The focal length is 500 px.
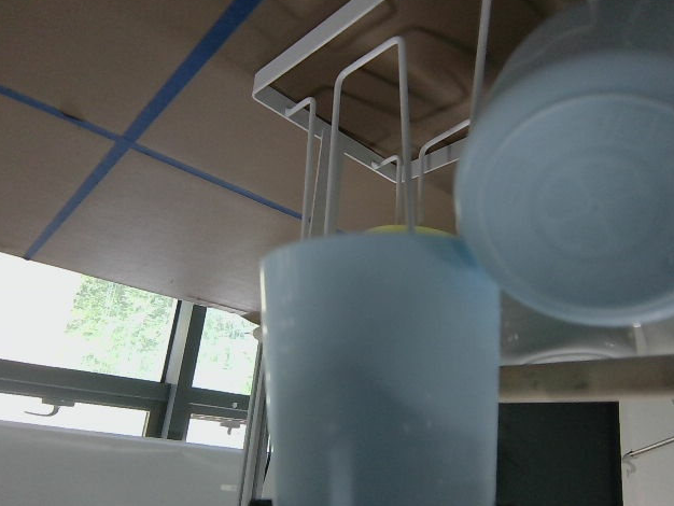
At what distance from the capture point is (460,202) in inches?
4.38

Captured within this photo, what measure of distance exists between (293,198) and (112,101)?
0.160 meters

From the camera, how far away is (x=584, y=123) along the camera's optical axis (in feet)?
0.296

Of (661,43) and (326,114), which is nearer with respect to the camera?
(661,43)

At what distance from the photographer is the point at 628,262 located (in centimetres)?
9.7

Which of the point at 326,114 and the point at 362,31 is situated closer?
the point at 362,31

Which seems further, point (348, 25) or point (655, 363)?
point (348, 25)

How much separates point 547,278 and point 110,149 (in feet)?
1.178

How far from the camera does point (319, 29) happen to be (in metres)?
0.250

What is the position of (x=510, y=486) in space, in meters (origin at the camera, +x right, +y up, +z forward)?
(0.202, -0.270, 0.577)

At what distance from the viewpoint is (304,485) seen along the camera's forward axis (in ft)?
0.359

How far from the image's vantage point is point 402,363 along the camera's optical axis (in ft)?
0.336

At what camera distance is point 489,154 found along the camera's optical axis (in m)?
0.102

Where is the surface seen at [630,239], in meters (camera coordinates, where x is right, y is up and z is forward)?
(0.056, 0.003, 0.095)

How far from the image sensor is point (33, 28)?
0.268m

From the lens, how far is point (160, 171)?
15.93 inches

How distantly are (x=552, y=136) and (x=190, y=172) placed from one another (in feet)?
1.150

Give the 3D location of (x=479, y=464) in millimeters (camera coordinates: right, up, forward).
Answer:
(31, -46, 109)

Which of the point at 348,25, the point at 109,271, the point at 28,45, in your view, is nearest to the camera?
the point at 348,25

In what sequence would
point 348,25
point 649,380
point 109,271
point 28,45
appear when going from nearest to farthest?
point 649,380 → point 348,25 → point 28,45 → point 109,271

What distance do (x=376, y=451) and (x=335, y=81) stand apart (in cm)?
23.1

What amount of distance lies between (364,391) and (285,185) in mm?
321

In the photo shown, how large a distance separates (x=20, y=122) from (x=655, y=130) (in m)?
0.394
